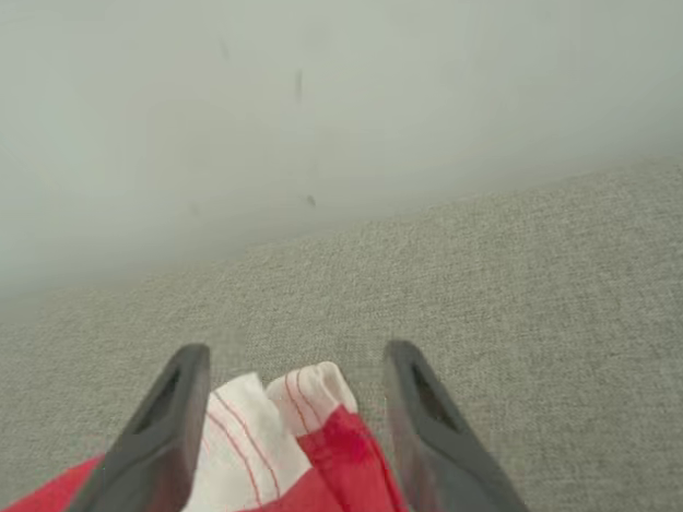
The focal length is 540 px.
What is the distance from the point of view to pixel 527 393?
0.136 metres

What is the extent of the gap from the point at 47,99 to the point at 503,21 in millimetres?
306

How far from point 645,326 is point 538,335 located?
0.026 metres

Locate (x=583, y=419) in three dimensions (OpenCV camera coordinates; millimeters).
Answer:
(57, 39, 125)

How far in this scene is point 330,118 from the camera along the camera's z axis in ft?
1.258

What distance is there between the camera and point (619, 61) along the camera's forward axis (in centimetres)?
34.4

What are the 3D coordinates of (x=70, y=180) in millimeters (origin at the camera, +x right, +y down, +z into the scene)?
(-218, -60, 434)

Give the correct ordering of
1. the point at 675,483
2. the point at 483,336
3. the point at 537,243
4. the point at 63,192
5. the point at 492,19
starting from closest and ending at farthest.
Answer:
the point at 675,483 → the point at 483,336 → the point at 537,243 → the point at 492,19 → the point at 63,192

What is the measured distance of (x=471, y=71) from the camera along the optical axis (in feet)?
1.169

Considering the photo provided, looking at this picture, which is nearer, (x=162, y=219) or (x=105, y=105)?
(x=105, y=105)

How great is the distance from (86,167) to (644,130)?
15.65 inches

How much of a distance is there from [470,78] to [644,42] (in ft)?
0.321

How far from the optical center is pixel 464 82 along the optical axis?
1.184 ft

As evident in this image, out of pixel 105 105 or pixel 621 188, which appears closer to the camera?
pixel 621 188

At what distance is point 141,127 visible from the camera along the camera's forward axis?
39.8cm

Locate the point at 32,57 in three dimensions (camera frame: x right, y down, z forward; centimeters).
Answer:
(-20.6, -13.2, 36.9)

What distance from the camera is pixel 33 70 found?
0.375 m

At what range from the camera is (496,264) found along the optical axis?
0.589ft

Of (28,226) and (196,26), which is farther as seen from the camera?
(28,226)

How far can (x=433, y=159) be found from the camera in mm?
397

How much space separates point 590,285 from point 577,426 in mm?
49

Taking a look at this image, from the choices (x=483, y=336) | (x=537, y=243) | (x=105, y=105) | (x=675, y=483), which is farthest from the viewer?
(x=105, y=105)

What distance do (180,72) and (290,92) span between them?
73 mm
